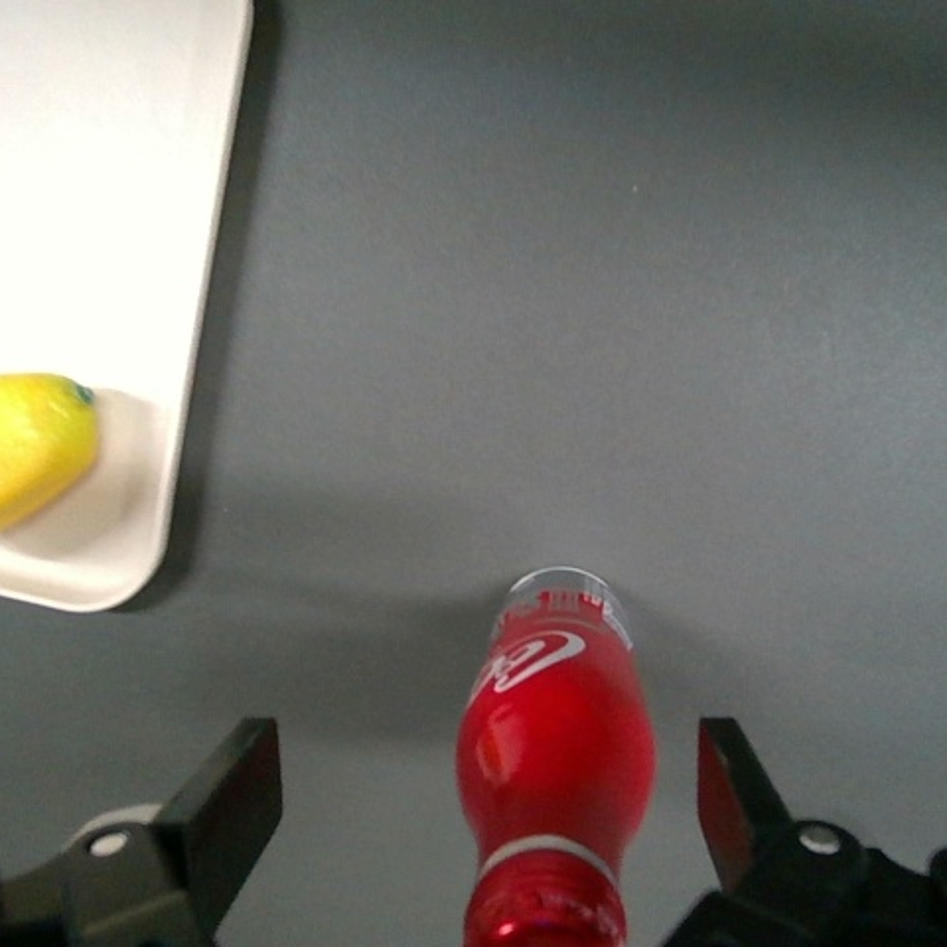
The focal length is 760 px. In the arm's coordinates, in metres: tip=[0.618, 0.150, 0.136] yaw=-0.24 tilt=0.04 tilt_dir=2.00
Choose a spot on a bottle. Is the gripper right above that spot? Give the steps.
Bottle: pixel (557, 760)
Spot straight below the gripper: (497, 659)
Error right in the image ≈ 0.015 m
Error up in the image ≈ -0.009 m
Image right, in the arm's axes = (cos(yaw), sin(yaw)) = (cos(-0.24), sin(-0.24)) = (0.971, -0.238)
Image up, in the arm's axes = (-sin(yaw), cos(yaw)) = (0.238, 0.971)
Move = error right × image right + error up × image up = 0.015 × (0.971, -0.238) + (-0.009) × (0.238, 0.971) = (0.012, -0.012) m
Goal = tip + move = (0.618, 0.150) + (0.012, -0.012) = (0.630, 0.138) m
Distance to move = √(0.012² + (-0.012)²) = 0.017 m
Lined up (within 0.02 m)? 0.017 < 0.02, so yes
